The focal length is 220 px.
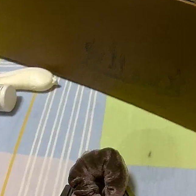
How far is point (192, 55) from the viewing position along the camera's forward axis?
0.140 m

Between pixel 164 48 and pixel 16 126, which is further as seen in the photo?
pixel 16 126

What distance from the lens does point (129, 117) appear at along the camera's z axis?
0.208m

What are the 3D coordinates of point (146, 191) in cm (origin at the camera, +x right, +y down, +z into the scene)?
(3.8, 7.2, 16.1)

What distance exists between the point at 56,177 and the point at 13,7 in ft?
0.522

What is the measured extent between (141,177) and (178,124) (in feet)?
0.209

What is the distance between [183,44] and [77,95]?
0.123 metres

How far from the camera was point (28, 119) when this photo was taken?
213 millimetres

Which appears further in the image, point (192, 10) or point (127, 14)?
point (127, 14)

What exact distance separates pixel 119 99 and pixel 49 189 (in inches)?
4.20

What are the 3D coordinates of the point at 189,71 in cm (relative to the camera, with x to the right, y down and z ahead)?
(6.4, -2.1, 15.1)

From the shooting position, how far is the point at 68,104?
22.1 cm

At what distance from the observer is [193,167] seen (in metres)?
0.172

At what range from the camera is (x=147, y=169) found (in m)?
0.174

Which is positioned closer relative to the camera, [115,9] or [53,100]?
[115,9]

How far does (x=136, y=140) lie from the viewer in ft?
0.628

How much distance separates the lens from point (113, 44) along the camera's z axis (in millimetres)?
171

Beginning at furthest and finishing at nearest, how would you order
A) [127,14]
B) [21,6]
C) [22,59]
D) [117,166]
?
1. [22,59]
2. [21,6]
3. [127,14]
4. [117,166]

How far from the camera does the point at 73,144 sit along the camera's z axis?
0.193 meters

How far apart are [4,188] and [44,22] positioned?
0.147 meters

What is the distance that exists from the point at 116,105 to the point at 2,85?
11.4 centimetres

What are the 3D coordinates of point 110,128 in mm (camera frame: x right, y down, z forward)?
(11, 27, 201)

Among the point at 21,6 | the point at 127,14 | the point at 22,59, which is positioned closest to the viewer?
the point at 127,14
